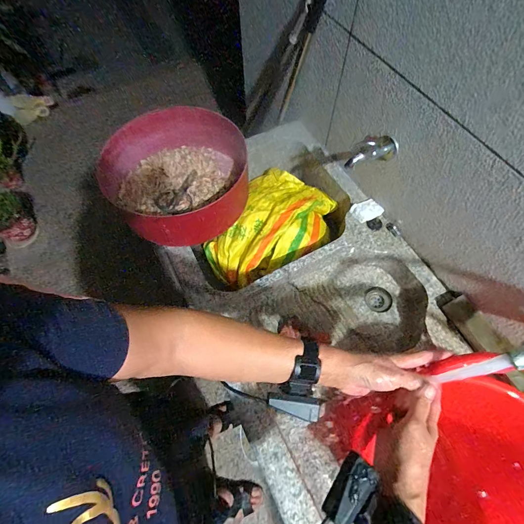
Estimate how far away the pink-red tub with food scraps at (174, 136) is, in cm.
75.2
